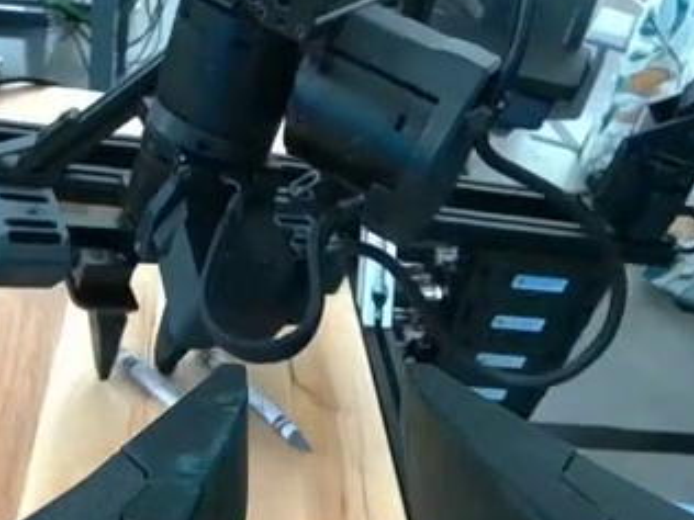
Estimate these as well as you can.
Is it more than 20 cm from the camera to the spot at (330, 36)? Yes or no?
yes
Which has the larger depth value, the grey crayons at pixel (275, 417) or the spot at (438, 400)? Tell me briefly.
The grey crayons at pixel (275, 417).
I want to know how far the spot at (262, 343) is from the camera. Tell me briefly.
Maybe 29.0 cm.
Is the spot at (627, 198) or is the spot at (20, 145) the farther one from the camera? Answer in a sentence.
The spot at (627, 198) is the farther one.
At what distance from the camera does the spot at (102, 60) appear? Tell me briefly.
Looks like 155.0 cm.
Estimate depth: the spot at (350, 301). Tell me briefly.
Depth: 48.0 cm.
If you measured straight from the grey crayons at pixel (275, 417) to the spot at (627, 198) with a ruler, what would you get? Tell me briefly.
Looks like 35.6 cm.
